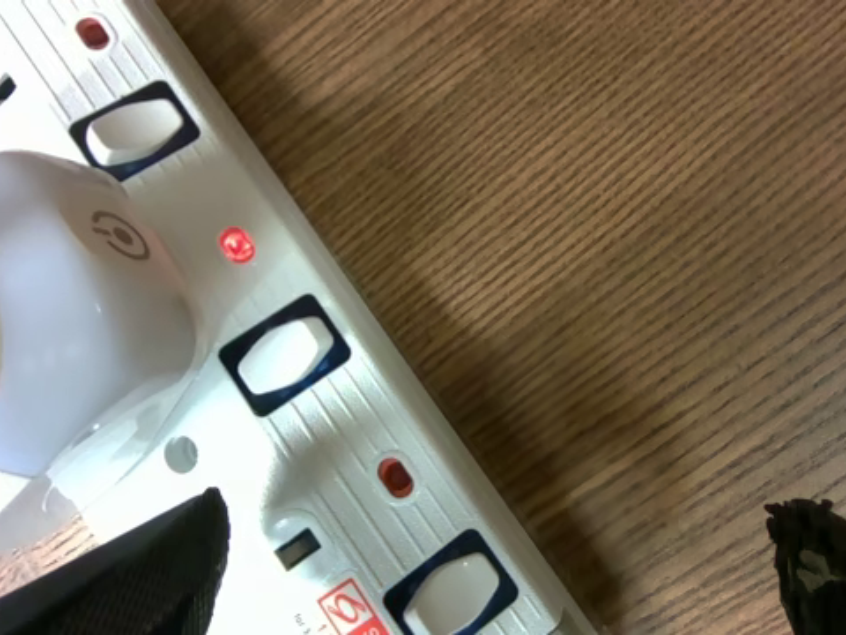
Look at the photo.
Vertically, in the tool's frame, how far is it from the tool tip's line to the socket at x=298, y=440? Use a full sentence.
To bring the jaws onto the socket at x=298, y=440 vertically in the wrist view, the gripper should travel 0.005 m up.
Where do I need to move, side to side and up and down, to be pointing at the white plug at x=51, y=336? Use a full sentence.
For the TCP to aim directly at the white plug at x=51, y=336, the required in-plane correction is 0.062 m to the left and 0.036 m up.
State whether the small red light at x=235, y=246 appears left or right of the gripper. Use a full sentence.
Relative to the gripper, the small red light at x=235, y=246 is on the left.
Looking down the gripper's axis, how far ahead of the tips is the small red light at x=235, y=246? Use a full sentence.
In the pointing direction, the distance still to close between the jaws and the small red light at x=235, y=246 is 0.035 m.
left or right of the gripper, the socket at x=298, y=440? Use a full sentence.
The socket at x=298, y=440 lies to the gripper's left.
Given the gripper's current pointing direction, how far ahead of the fingertips is the socket at x=298, y=440? Use a full sentence.
In the gripper's forward direction, the gap from the tips to the socket at x=298, y=440 measures 0.016 m.
